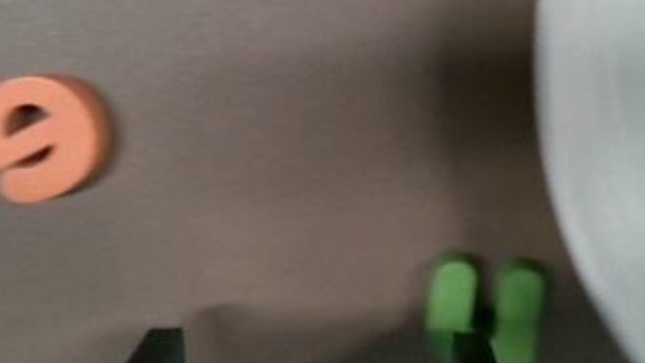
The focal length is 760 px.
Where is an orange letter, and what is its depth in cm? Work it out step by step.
Position in the image: (46, 155)
Edges: (6, 82), (76, 186)
Apparent size = √((76 − 6)² + (186 − 82)²) = 125 px
Actual size ≈ 2.5 cm
Depth = focal length × actual size / apparent size = 760 × 2.5 / 125 = 15.2 cm
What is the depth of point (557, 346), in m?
0.168
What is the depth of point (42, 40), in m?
0.160
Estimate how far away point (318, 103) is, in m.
0.161
